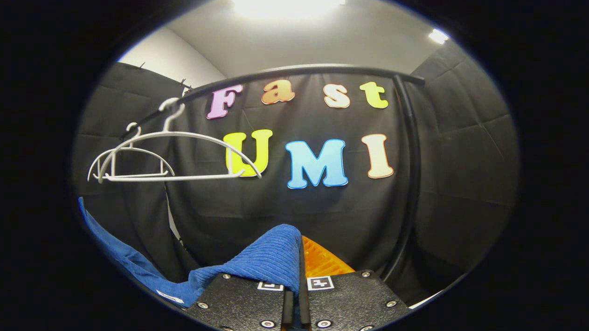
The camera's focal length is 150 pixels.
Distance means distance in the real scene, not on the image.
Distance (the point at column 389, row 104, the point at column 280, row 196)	42.0 inches
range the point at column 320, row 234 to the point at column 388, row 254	21.9 inches
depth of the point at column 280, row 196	32.1 inches
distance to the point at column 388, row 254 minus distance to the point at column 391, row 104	-6.4 inches
